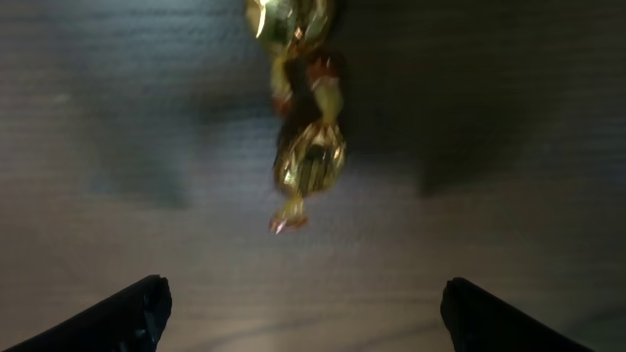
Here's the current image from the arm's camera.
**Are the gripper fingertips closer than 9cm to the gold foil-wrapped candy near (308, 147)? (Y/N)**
Y

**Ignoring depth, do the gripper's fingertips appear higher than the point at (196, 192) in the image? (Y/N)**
N

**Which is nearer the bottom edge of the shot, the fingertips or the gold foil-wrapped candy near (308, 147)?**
the fingertips

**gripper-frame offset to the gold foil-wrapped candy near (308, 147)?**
left: 0.1cm, up: 3.7cm and forward: 1.7cm

